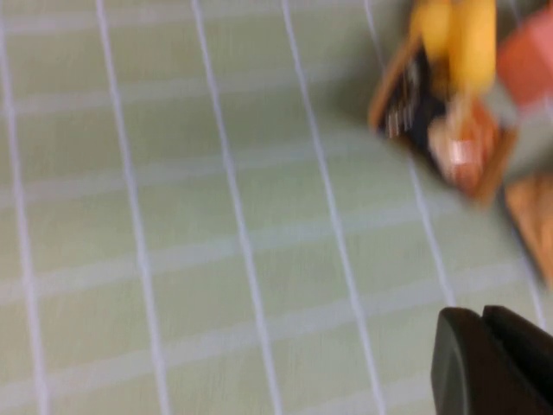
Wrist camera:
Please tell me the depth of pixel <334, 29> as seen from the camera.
299 mm
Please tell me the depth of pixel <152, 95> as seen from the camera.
267 mm
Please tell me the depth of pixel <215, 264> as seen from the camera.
250 mm
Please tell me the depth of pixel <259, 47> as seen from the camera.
287 mm
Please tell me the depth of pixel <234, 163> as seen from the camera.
266 mm
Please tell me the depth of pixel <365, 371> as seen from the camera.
251 mm
